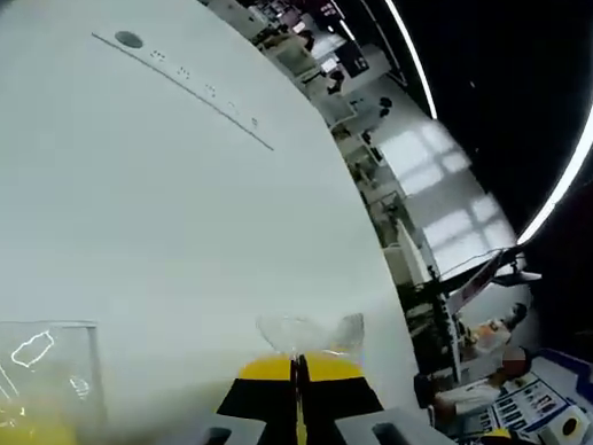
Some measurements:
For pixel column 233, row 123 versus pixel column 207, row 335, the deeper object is pixel column 233, row 123.
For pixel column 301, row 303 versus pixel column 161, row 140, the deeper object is pixel column 301, row 303.
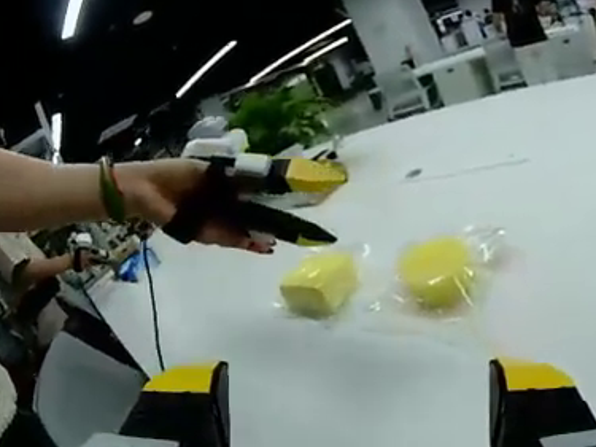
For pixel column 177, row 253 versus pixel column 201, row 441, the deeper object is pixel column 177, row 253.
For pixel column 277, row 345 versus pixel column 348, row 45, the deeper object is pixel column 348, row 45.
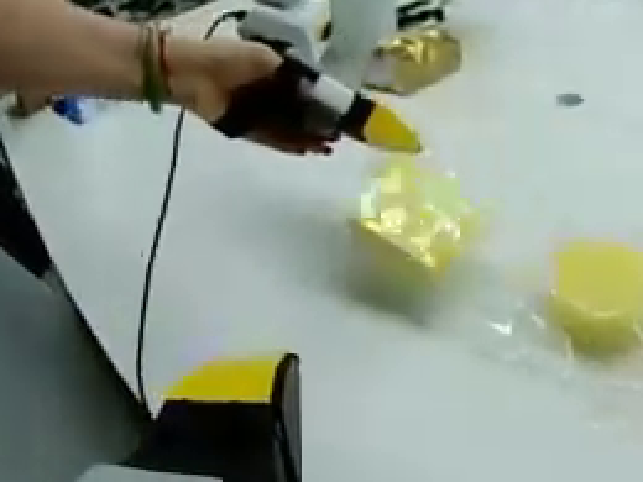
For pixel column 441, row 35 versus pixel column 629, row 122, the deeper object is pixel column 441, row 35.
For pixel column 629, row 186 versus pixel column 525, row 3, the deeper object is pixel column 525, row 3.
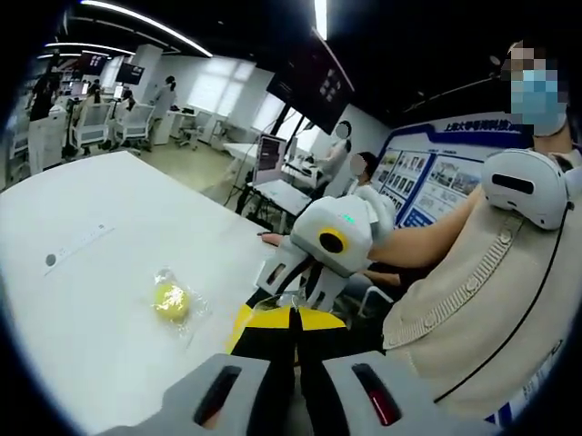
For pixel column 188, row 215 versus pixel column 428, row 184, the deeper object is pixel column 428, row 184.
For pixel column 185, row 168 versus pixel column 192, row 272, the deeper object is pixel column 185, row 168.
